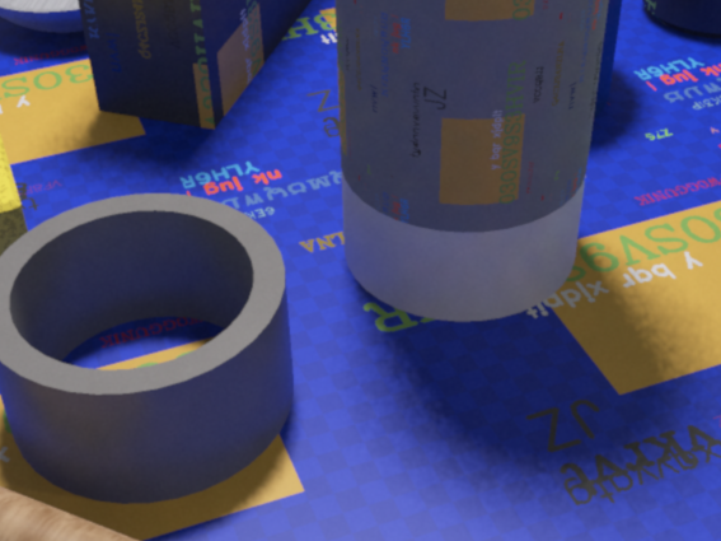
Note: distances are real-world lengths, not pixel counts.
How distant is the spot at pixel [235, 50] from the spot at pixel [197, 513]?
Straight line: 242mm.
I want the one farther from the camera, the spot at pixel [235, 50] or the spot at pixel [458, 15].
It's the spot at pixel [235, 50].
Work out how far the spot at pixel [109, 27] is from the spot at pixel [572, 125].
Best guess: 219mm.
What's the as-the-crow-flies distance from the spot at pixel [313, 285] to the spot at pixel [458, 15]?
approx 130mm
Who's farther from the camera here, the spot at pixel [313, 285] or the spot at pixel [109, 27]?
The spot at pixel [109, 27] is further away.
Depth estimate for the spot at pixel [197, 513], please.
Somewhere near 348mm.
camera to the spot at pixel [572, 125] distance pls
Around 376mm.
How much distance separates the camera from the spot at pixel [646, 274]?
430mm from the camera.
